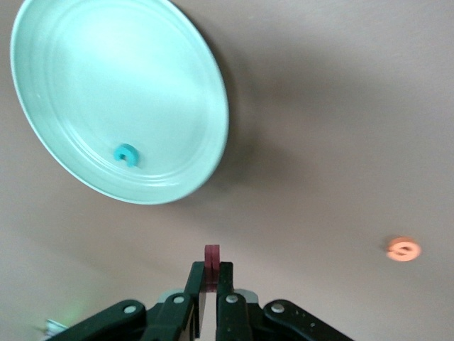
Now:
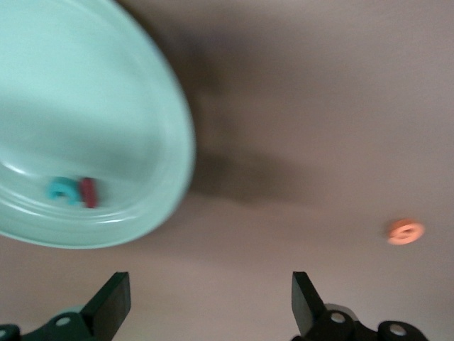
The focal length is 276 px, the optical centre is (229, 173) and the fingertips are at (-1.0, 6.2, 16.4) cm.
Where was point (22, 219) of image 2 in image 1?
[94, 172]
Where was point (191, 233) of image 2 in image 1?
[212, 210]
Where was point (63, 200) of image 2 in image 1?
[124, 163]
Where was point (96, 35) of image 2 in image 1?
[174, 44]
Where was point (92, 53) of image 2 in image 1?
[169, 55]
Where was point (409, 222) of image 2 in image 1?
[408, 240]
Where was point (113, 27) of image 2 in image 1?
[187, 40]
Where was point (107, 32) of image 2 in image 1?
[183, 42]
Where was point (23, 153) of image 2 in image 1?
[106, 121]
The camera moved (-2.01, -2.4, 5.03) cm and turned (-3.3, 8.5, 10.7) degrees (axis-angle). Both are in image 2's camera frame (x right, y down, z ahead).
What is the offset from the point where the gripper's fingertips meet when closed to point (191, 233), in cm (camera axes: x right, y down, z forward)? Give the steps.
Match in image 1: (212, 210)
Lens distortion: small
Corrected for the turn = (212, 210) rotated by (3.3, -8.5, -10.7) degrees = (177, 201)
Shift in y = 201 - 233 = -32 px
Pixels from centre = 201 - 173 = 28 px
Depth = (focal length × move down - pixels from centre × move ahead) / shift = (276 × (-2.4) - 28 × 5.03) / (-32) = (-662.4 - 140.84) / (-32) = -803.24 / (-32) = 25.1 cm
Right of the camera = (x - centre x) × depth / focal length = (191 - 229) × 25.1 / 276 = -3.5 cm
Down from the camera = (y - centre y) × depth / focal length = (233 - 173) × 25.1 / 276 = 5.5 cm
Offset = (right, down, depth) - fingertips = (-3.5, 5.5, 25.1) - (-1.0, 6.2, 16.4) = (-2.5, -0.7, 8.7) cm
Between the fingers? no
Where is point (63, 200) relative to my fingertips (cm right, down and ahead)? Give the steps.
Match in image 1: (124, 163)
Lens distortion: small
Corrected for the turn = (124, 163) rotated by (3.3, -8.5, -10.7) degrees = (72, 171)
Shift in y = 171 - 200 = -29 px
Pixels from centre = 171 - 173 = -2 px
Depth = (focal length × move down - pixels from centre × move ahead) / shift = (276 × (-2.4) - (-2) × 5.03) / (-29) = (-662.4 - (-10.06)) / (-29) = -652.34 / (-29) = 22.5 cm
Right of the camera ≈ -13.7 cm
Down from the camera ≈ 2.2 cm
Offset = (right, down, depth) - fingertips = (-13.7, 2.2, 22.5) - (-1.0, 6.2, 16.4) = (-12.7, -4.0, 6.1) cm
Between the fingers? no
